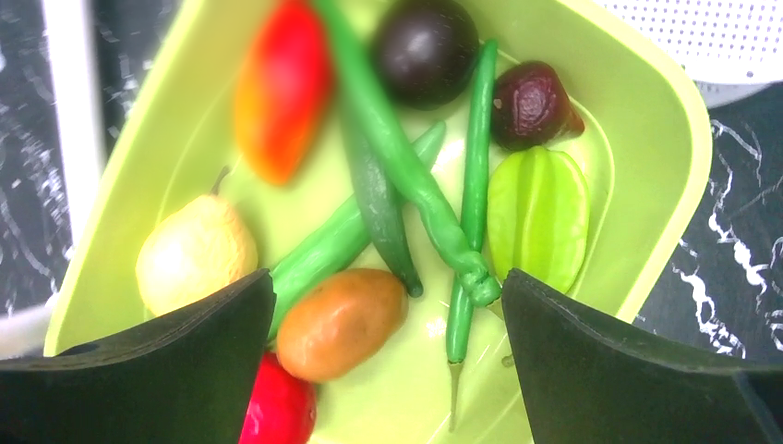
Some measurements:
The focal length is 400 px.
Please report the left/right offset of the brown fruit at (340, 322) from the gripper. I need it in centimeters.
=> It's 2.8 centimetres left.
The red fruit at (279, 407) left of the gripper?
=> Yes.
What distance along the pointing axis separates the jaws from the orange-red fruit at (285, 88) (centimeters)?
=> It's 13.7 centimetres.
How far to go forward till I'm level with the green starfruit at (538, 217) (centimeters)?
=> 6.5 centimetres ahead.
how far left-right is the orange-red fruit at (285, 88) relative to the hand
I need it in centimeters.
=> Estimate: 6.0 centimetres left.
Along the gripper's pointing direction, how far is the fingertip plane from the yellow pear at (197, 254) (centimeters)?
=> 6.0 centimetres forward.
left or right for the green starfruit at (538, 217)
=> Hmm, right.
